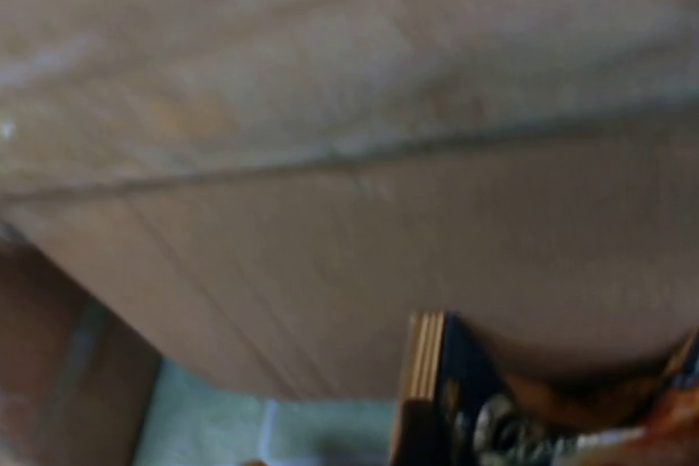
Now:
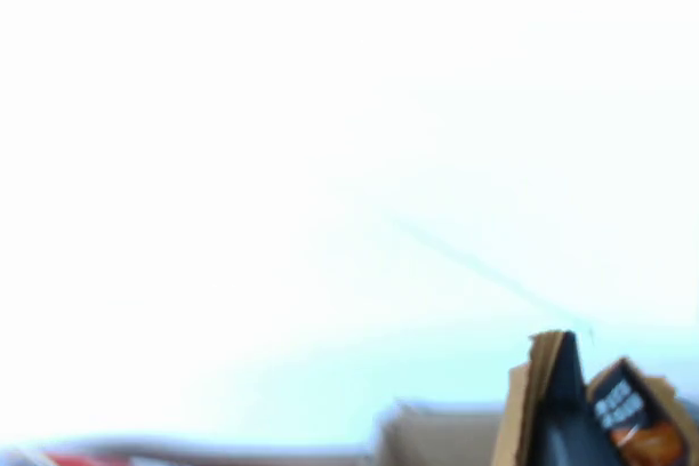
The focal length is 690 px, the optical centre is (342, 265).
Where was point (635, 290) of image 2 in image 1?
out of view
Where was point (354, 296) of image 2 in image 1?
out of view
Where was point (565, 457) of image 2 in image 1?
on the gripper
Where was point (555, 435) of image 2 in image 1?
on the gripper
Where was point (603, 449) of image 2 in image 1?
on the gripper
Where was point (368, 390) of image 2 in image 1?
out of view
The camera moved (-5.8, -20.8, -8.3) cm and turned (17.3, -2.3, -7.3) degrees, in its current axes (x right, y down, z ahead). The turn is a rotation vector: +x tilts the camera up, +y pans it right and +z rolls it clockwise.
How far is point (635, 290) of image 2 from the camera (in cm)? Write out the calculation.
Match in image 1: out of view, so can't triangulate
Estimated depth ≈ 25.5 cm
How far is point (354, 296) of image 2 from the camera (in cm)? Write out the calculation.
Match in image 1: out of view, so can't triangulate
Estimated depth ≈ 29.1 cm
